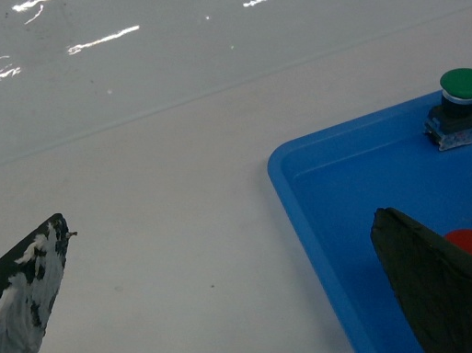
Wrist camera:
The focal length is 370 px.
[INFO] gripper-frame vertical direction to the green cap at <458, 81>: down
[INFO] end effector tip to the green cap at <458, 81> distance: 32.3 centimeters
